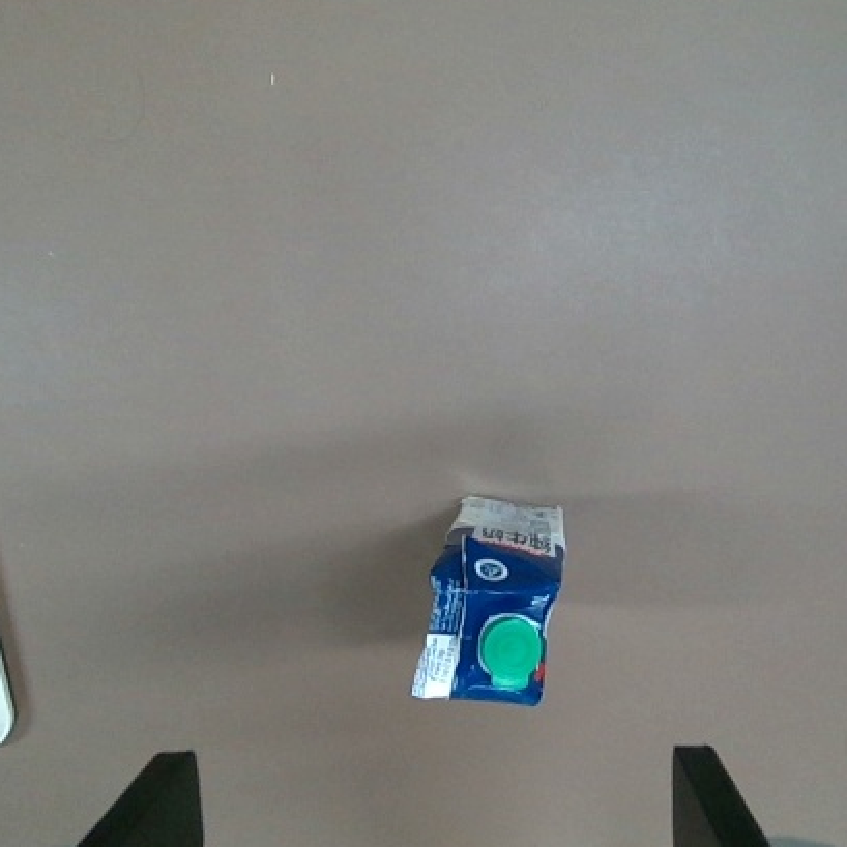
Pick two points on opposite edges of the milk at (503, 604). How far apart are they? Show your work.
Real size ≈ 6.2 cm
Edges: (434, 593), (550, 612)
Size in the image = √((550 - 434)² + (612 - 593)²) = 118 px
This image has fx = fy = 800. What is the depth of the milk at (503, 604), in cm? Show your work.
Distance from the camera = focal length · real size / size in the image = 800 · 6.2 / 118 = 42.0 cm
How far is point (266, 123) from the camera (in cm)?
56.0
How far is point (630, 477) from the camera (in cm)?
59.6
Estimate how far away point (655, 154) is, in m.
0.553
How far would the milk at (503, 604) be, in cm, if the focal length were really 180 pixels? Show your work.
Distance from the camera = focal length · real size / size in the image = 180 · 6.2 / 118 = 9.5 cm
